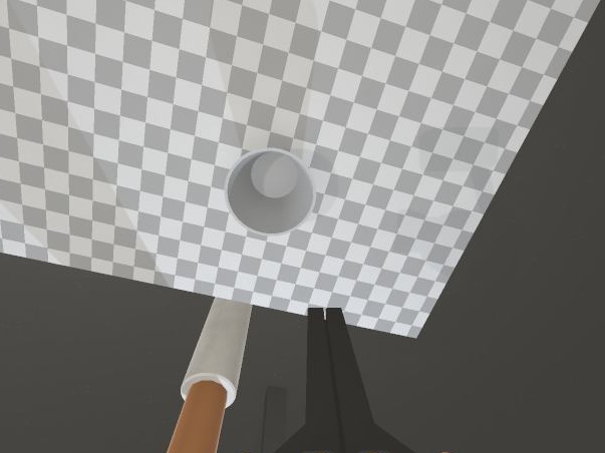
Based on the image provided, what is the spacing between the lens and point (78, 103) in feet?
1.089

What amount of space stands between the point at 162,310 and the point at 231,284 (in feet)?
3.847

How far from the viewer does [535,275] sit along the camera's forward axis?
4.656 ft

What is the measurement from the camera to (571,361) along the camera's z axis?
5.403 feet

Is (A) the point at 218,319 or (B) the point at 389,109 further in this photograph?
(A) the point at 218,319

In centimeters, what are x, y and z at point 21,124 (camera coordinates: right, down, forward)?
(-32.2, -11.7, 33.8)

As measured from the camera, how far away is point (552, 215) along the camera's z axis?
1304mm

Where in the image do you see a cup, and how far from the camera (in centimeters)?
(270, 191), 37.7 centimeters

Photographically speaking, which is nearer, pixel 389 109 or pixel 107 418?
pixel 389 109

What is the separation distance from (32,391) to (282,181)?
6.835 ft

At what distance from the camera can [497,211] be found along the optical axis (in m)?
1.286

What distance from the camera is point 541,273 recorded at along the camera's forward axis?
141.6cm

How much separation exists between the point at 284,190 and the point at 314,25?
0.593 ft

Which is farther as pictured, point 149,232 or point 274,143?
point 149,232

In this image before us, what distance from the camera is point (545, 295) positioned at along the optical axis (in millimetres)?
1467

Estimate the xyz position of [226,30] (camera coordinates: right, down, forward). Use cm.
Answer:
(-8.0, -20.5, 31.1)

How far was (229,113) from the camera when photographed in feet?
1.125

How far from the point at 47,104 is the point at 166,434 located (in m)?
2.033
